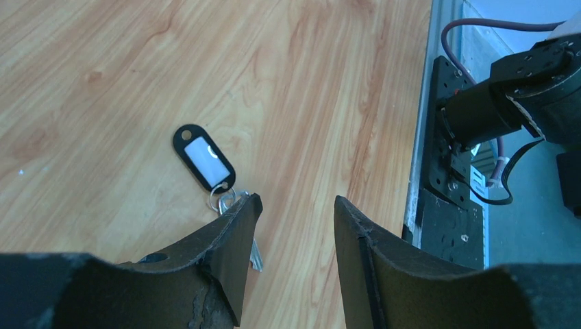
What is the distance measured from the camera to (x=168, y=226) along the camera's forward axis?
169 millimetres

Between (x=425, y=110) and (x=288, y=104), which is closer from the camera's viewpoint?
(x=288, y=104)

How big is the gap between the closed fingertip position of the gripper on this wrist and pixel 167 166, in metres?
0.08

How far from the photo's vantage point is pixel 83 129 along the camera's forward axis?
0.524ft

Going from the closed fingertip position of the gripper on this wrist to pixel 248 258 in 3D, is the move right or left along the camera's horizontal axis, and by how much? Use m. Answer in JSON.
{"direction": "left", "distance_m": 0.020}

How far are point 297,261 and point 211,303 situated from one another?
136mm

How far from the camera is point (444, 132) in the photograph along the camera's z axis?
32.7 cm

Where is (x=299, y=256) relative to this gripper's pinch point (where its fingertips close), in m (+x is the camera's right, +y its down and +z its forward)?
(0.004, 0.044, 0.057)

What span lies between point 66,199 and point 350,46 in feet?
0.89

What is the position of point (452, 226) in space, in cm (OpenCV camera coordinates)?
(16.0, 6.1, 30.1)

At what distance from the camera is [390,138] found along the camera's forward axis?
296 millimetres

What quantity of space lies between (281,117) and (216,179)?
3.10 inches

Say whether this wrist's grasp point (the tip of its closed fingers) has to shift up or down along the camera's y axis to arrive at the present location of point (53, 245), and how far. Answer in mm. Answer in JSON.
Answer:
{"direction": "down", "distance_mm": 20}

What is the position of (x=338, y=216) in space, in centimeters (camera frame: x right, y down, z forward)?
(1.9, 2.2, 13.3)

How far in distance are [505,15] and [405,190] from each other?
0.45 meters

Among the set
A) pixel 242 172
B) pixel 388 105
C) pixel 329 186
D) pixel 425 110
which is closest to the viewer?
pixel 242 172

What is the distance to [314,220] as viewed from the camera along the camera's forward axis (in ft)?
0.73

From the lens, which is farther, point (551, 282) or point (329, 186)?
point (329, 186)

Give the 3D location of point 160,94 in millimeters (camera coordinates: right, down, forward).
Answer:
(-86, -46, 187)

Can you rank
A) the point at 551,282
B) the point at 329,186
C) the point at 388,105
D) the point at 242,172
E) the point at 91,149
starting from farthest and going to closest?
the point at 388,105 → the point at 329,186 → the point at 242,172 → the point at 91,149 → the point at 551,282

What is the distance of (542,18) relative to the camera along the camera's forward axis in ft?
1.63

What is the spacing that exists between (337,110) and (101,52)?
0.591 feet

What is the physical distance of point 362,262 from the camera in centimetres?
8.6

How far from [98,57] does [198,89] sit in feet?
0.19

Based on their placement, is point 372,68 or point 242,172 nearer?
point 242,172

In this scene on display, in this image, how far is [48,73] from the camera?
159 mm

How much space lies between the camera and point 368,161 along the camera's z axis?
27.0 cm
